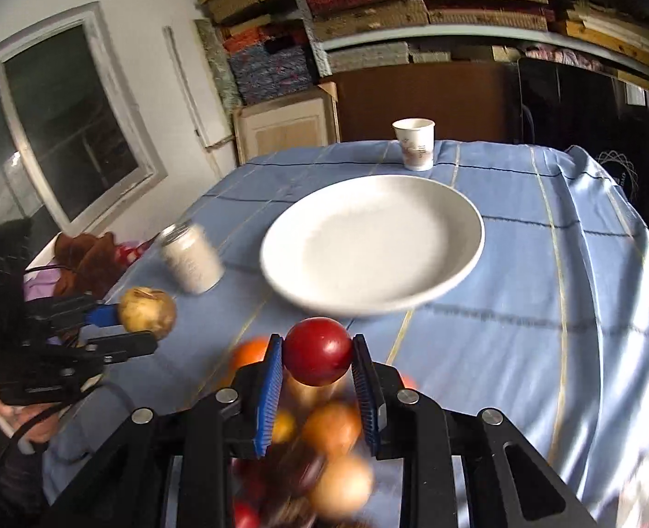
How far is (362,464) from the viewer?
0.507 feet

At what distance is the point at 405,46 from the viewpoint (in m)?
0.970

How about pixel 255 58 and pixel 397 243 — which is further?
pixel 255 58

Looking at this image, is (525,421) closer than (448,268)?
Yes

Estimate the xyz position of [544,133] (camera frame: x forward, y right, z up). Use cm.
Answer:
(79.8, 88.9, 52.9)

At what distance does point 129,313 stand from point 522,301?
1.108 ft

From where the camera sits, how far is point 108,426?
21.6 cm

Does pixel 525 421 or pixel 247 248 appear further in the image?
pixel 247 248

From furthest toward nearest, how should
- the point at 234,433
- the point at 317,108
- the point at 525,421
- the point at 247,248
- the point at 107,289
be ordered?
1. the point at 317,108
2. the point at 107,289
3. the point at 247,248
4. the point at 525,421
5. the point at 234,433

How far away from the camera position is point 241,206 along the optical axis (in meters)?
0.531

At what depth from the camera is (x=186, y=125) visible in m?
1.300

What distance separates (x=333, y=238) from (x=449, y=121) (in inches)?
41.48

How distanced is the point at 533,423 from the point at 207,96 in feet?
5.951

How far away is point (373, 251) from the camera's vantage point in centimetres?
32.9

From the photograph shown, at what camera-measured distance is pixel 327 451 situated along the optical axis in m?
0.157

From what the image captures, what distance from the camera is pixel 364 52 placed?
3.487 feet

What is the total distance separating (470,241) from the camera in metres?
0.271

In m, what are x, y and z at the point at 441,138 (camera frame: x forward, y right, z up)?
(1.114, 0.526, 0.562)

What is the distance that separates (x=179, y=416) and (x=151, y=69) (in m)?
1.650

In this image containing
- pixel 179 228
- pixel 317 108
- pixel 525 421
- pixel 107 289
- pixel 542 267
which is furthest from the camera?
pixel 317 108

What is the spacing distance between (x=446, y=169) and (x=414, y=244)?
0.739ft

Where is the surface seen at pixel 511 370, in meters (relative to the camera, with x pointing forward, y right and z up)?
(0.184, 0.153, -0.086)

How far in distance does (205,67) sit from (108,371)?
165.9 centimetres
